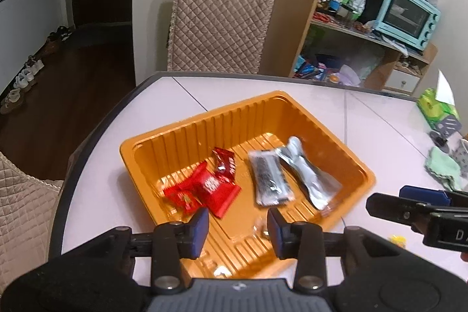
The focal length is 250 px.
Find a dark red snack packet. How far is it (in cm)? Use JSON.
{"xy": [226, 167], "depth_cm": 33.3}
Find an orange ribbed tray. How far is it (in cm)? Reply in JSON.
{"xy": [160, 157], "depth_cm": 30.1}
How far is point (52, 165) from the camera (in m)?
1.05
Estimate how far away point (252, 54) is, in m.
1.08
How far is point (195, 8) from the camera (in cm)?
87.7
